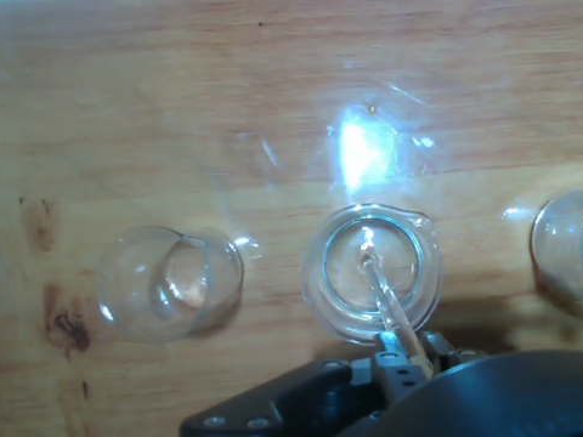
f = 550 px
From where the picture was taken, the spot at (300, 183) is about 41.6 cm away.
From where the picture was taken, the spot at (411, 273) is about 39.9 cm away.
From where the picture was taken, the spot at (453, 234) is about 39.9 cm away.
